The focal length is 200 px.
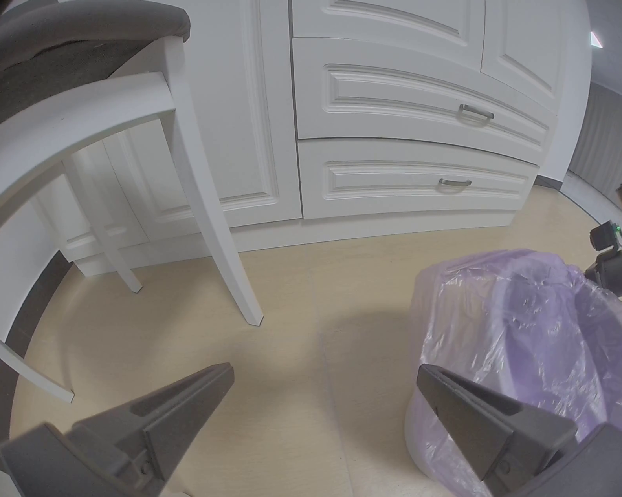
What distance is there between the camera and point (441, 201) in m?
0.489

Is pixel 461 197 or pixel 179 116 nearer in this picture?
pixel 179 116

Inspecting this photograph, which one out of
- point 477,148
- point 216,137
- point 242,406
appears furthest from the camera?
point 477,148

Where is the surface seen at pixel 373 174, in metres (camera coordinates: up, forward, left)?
(0.167, 0.428, -0.137)

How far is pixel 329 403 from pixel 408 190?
1.577ft

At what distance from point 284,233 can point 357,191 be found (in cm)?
20.4

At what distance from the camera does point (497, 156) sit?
1.324ft

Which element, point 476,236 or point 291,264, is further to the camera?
point 476,236

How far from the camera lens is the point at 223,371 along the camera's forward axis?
8.4 cm

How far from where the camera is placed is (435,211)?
515 millimetres

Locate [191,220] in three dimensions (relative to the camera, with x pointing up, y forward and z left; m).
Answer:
(0.069, 0.443, 0.280)

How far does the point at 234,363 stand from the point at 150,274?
38.7 centimetres

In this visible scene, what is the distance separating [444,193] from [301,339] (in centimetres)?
50.7

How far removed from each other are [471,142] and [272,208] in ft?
1.656

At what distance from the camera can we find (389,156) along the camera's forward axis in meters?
0.405

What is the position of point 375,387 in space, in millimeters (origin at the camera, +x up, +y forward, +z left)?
(-213, 262, -99)

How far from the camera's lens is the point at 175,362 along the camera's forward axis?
30.1cm

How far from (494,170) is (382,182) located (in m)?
0.356

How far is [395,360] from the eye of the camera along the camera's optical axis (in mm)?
293

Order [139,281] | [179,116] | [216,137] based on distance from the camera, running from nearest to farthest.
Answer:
[179,116] < [216,137] < [139,281]

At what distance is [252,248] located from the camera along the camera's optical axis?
0.527 meters

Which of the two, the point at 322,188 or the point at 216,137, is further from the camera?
the point at 322,188

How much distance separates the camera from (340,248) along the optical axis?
52.5cm
